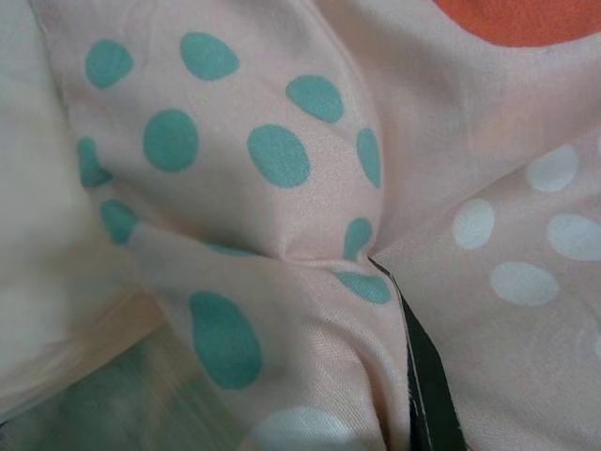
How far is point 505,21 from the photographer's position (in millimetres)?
74

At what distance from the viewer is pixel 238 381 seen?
6.3 centimetres

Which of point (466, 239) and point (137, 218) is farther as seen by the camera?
point (466, 239)

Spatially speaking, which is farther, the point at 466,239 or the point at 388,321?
the point at 466,239

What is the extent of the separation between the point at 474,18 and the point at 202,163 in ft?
0.198

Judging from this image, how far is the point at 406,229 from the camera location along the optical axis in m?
0.097

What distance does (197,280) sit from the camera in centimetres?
6.7

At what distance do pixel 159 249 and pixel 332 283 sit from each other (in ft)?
0.108

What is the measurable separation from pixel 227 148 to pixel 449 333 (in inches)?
2.60

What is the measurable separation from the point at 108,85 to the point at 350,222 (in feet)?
0.186

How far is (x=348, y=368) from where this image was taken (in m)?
0.062

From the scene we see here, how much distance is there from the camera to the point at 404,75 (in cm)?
8.3

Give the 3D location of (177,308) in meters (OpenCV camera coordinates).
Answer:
(-0.023, 0.015, 0.068)

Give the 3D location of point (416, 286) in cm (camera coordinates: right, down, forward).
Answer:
(2.8, 1.5, 9.5)

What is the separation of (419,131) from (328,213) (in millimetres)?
32

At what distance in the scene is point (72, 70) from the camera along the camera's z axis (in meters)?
0.082

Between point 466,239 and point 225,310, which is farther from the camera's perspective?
point 466,239

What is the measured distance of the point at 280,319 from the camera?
6.2cm

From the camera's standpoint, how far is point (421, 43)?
0.078 m

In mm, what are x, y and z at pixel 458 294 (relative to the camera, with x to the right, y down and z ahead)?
(38, 17, 94)
